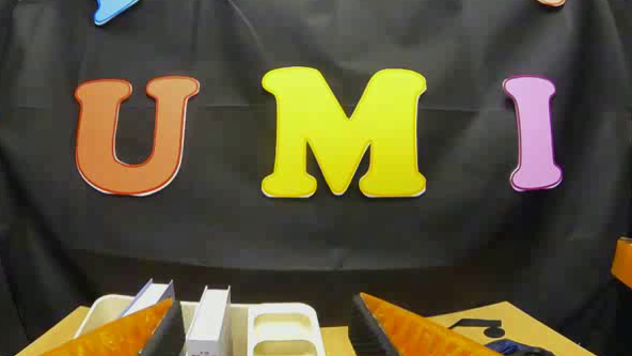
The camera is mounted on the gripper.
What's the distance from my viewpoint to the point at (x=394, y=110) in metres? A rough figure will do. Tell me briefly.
0.70 metres, roughly.
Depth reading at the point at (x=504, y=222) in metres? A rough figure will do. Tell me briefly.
The camera is 0.73 metres from the point at (x=504, y=222).
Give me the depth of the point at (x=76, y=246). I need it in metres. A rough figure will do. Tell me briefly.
Its depth is about 0.62 metres.
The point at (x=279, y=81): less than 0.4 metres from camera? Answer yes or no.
no
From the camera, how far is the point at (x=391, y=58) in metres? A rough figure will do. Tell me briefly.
I'd estimate 0.70 metres.
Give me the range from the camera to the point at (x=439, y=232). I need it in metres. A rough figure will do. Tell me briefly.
That's 0.74 metres.
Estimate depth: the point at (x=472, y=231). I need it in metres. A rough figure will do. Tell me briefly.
Estimated at 0.74 metres.
